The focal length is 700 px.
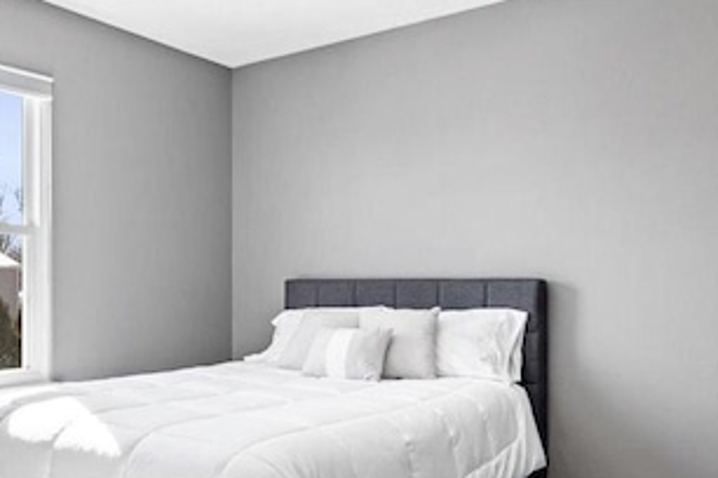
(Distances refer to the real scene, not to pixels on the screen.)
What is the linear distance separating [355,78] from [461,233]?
3.99 ft

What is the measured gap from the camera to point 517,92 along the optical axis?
3992 millimetres

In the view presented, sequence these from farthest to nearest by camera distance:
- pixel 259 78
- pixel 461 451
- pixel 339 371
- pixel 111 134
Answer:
1. pixel 259 78
2. pixel 111 134
3. pixel 339 371
4. pixel 461 451

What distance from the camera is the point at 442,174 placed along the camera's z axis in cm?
419

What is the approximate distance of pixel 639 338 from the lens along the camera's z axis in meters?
3.63

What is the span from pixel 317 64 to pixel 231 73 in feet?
2.47

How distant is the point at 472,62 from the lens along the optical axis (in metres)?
4.13

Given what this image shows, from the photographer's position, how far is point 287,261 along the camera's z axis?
4734mm

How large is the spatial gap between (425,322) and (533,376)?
62cm

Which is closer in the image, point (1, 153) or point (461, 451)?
point (461, 451)

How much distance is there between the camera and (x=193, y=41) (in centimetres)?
443

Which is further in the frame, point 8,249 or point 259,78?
point 259,78

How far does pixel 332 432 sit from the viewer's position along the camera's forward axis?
225 cm

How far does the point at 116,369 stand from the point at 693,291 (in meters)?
3.04

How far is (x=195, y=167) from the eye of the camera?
466 centimetres

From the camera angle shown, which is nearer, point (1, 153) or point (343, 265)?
point (1, 153)

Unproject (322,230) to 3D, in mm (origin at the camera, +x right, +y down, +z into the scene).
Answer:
(-258, -47, 4593)

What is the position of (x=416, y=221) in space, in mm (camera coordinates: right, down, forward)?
(312, -95, 4255)

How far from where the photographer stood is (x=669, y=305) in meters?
3.57

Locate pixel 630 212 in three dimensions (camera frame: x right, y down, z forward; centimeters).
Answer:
(128, -12, 368)

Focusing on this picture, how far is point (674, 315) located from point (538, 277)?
0.64 metres

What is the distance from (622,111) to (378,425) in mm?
2162

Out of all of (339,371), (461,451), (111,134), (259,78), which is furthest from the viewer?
(259,78)
